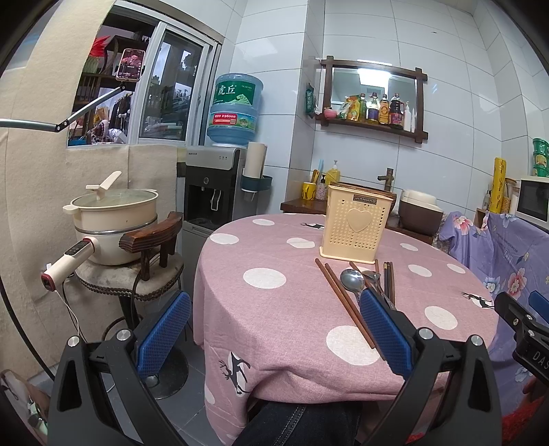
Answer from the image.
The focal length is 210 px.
The point at (407, 259) has a depth from the camera of 49.4cm.
The vector from the point at (320, 105) to the point at (294, 193) has a length of 69.1cm.
In this image, the point at (371, 145) is behind the point at (129, 132) by roughly 52.0cm.
The camera is separated from the point at (231, 209) by 98.7cm.
For the point at (211, 200) versus the point at (294, 193), the deeper object is the point at (294, 193).
From the viewpoint of this photo, the point at (320, 105) is 126.9cm away.
Between the point at (231, 209) and the point at (129, 132), the distance is 62.8cm.
